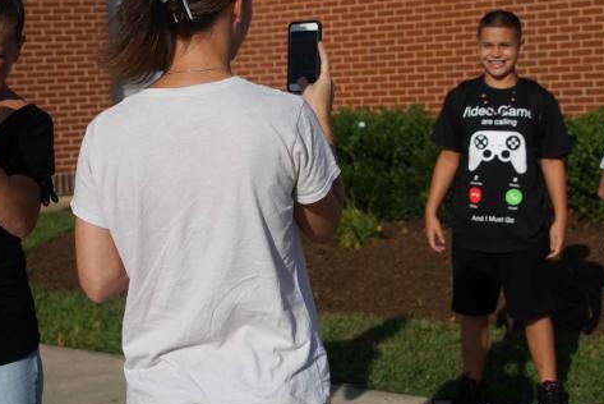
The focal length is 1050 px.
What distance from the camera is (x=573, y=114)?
31.6 ft

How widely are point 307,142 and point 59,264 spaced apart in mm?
6682

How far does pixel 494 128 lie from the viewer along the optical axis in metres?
4.63

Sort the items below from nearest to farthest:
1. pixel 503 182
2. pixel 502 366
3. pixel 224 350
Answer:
pixel 224 350, pixel 503 182, pixel 502 366

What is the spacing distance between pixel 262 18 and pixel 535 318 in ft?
24.5

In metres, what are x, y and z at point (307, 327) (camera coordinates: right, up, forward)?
(0.01, -0.25, 2.10)

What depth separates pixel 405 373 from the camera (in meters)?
5.50

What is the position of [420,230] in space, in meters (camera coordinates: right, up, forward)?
(0.96, -0.23, 8.48)

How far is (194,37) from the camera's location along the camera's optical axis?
204 cm

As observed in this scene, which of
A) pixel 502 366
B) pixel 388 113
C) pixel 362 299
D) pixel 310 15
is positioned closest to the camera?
pixel 502 366

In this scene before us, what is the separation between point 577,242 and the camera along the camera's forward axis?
7656mm

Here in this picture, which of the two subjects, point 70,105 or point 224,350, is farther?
point 70,105

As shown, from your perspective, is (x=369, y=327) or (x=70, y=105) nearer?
(x=369, y=327)

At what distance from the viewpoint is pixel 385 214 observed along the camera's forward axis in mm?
8796

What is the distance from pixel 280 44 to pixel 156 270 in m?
9.59

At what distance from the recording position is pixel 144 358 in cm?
206

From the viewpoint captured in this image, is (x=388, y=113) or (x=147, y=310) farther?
(x=388, y=113)

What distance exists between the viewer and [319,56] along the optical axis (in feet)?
8.01

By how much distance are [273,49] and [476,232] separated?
7.18m

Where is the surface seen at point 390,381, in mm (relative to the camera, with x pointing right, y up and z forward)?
(456, -924, 5421)

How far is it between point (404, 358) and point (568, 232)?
108 inches

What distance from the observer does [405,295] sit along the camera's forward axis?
6988 millimetres

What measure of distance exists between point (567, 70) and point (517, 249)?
17.9ft
